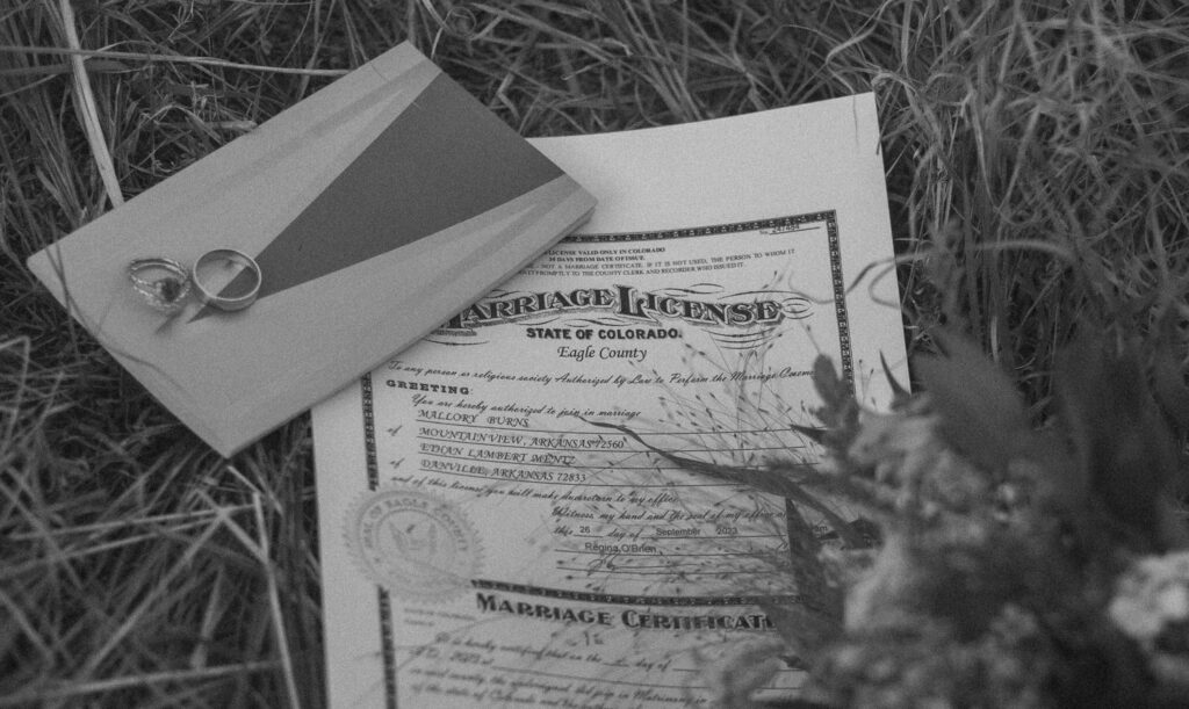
The physical length of the paper document near (576, 499) comes to roughly 28 centimetres.
The estimated width of the embossed county seal is 5 centimetres.
From the image, the width of the paper document near (576, 499) is estimated at 18 centimetres.
